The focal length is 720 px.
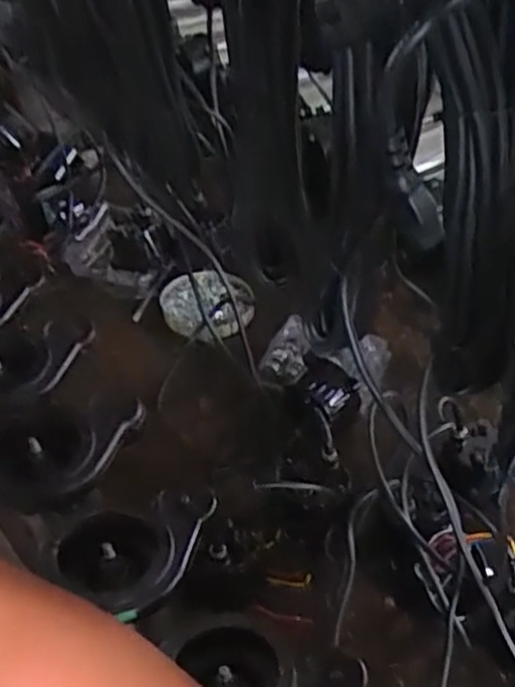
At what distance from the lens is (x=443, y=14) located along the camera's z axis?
344mm

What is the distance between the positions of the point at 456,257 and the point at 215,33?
118.1 cm

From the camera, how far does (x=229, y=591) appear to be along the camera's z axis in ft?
2.457

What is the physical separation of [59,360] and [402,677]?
1.666ft

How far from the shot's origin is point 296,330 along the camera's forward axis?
1.097m

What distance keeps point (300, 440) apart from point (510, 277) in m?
0.551

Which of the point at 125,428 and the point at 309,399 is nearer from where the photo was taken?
the point at 125,428

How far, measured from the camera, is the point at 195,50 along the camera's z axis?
5.420 ft

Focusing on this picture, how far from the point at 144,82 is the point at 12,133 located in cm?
70.1

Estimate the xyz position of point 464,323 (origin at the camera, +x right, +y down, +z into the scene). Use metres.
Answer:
(0.145, -0.012, 0.502)

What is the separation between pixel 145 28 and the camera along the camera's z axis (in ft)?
2.449

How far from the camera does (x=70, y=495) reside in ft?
2.334

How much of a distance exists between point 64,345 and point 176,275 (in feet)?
1.322

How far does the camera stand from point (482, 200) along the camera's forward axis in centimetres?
43.5

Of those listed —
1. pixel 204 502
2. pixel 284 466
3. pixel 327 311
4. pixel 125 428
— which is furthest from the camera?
pixel 284 466

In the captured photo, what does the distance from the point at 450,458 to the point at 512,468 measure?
1.395 ft

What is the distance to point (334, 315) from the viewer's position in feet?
1.941

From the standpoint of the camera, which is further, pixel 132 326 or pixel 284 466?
pixel 132 326

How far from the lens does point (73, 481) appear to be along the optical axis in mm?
719

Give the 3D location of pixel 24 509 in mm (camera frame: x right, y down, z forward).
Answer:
(-220, 164, 714)

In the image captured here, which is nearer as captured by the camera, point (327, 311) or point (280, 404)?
point (327, 311)

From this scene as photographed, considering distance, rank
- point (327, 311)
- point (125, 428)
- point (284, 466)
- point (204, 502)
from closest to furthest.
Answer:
1. point (327, 311)
2. point (204, 502)
3. point (125, 428)
4. point (284, 466)

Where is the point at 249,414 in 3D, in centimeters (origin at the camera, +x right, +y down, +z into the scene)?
(-0.9, 10.5, 103.5)
